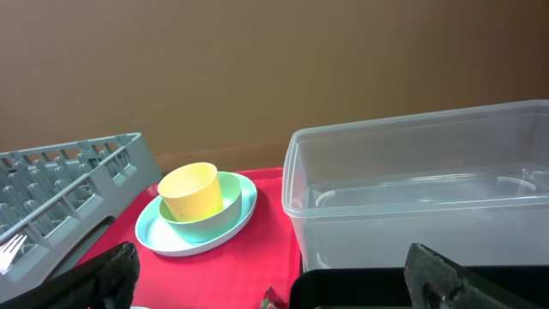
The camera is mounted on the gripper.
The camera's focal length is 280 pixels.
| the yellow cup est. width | 0.069m |
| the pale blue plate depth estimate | 0.398m |
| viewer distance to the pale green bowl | 0.345m |
